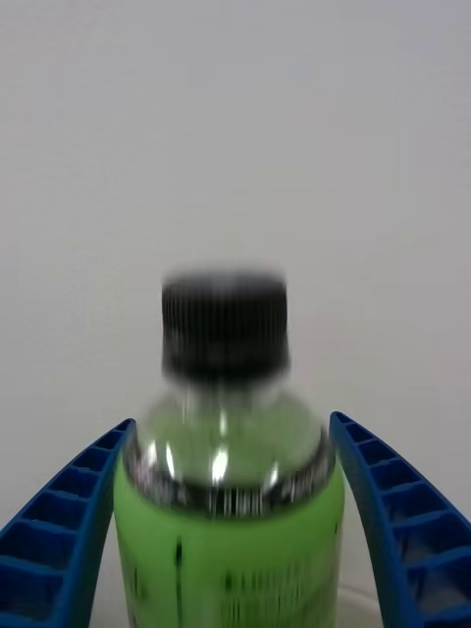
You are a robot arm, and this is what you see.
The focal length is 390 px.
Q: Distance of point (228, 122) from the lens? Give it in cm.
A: 24.3 centimetres.
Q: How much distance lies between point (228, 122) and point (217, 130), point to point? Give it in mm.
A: 8 millimetres.
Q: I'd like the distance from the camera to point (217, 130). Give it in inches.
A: 9.6 inches.
